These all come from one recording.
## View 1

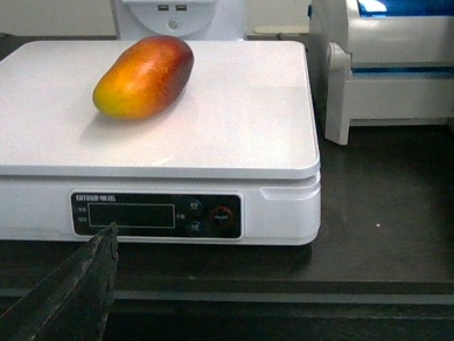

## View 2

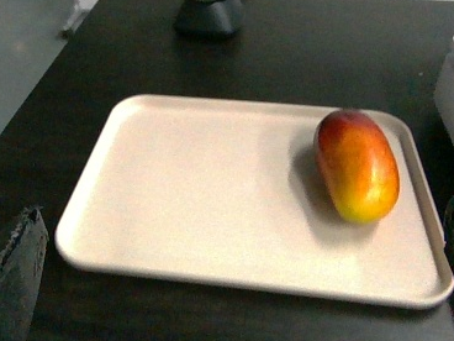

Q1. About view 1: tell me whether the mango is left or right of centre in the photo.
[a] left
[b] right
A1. a

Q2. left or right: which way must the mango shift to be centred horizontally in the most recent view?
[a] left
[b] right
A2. a

